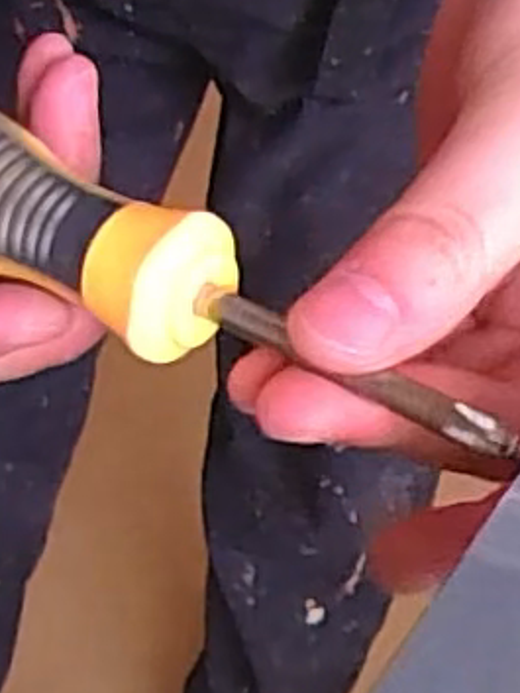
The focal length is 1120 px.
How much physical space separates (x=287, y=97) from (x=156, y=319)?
41.8 cm

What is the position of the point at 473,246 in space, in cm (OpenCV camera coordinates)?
(3.3, -1.6, 17.8)

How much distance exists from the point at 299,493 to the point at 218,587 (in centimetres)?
14.0

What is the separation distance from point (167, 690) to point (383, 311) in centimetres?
94.3

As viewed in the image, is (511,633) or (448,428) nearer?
(511,633)

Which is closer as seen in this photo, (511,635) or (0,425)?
(511,635)

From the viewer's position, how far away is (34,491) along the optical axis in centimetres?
81.8

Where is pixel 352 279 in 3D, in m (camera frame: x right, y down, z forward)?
(0.014, -0.010, 0.176)

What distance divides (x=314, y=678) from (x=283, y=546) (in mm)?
151

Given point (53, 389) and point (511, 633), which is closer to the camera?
point (511, 633)

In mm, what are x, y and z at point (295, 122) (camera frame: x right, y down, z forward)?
(18, -116, 581)

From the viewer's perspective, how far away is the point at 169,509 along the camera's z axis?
117.3cm

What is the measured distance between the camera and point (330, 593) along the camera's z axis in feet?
2.702

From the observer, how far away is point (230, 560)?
0.829 metres

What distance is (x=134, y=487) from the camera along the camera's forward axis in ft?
3.814

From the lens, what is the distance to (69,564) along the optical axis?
1.088m

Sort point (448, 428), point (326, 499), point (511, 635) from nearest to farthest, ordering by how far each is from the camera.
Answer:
point (511, 635) < point (448, 428) < point (326, 499)

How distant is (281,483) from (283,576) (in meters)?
0.098

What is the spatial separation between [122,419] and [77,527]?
0.135 metres

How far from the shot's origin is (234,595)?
0.829 meters

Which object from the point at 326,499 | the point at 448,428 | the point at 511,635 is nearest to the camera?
the point at 511,635

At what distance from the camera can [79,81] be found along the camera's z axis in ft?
0.729

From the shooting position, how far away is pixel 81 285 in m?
0.189
